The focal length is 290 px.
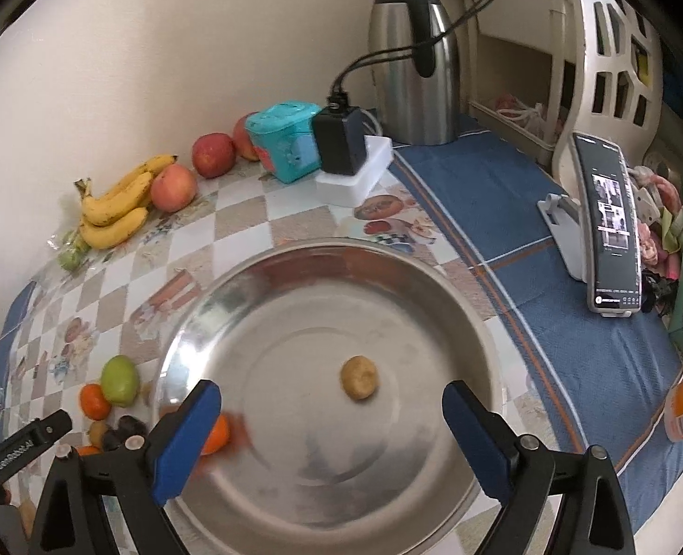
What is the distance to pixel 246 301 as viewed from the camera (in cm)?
22.4

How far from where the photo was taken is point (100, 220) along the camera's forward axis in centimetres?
32.8

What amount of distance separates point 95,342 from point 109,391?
0.127 metres

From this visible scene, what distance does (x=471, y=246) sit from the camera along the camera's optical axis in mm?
238

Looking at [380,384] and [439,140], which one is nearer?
[380,384]

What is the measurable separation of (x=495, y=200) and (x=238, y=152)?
1.195 ft

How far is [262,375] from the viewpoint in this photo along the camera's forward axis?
0.196 meters

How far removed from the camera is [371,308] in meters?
0.213

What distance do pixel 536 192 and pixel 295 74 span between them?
412 mm

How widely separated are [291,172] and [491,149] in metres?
0.285

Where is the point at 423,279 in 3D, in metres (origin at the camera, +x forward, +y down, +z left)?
(0.190, 0.001, -0.056)

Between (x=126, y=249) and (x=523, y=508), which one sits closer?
(x=523, y=508)

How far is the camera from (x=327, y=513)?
0.428ft

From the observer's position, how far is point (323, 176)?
29.0 cm

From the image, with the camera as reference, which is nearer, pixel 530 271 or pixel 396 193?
pixel 530 271

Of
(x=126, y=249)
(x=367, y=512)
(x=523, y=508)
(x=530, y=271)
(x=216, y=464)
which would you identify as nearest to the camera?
(x=523, y=508)

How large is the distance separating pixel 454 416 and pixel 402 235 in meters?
0.189

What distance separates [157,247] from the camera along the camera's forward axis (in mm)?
318

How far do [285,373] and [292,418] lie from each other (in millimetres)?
34

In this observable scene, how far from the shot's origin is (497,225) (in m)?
0.251

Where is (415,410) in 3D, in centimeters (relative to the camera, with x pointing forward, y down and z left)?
(16.4, 8.4, -4.9)

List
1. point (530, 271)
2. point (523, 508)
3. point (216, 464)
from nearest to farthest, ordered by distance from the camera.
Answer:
point (523, 508), point (216, 464), point (530, 271)

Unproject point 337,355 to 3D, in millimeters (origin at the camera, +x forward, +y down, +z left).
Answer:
(198, 56, 3)
